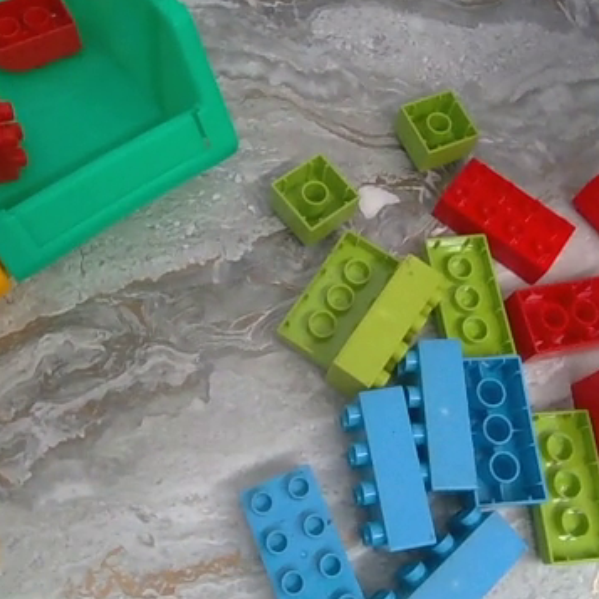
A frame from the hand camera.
With the gripper as reference, the green bin near x=125, y=158 sits to the left.
The remaining forward travel before the fingers are even with the green bin near x=125, y=158 is 21.7 cm.
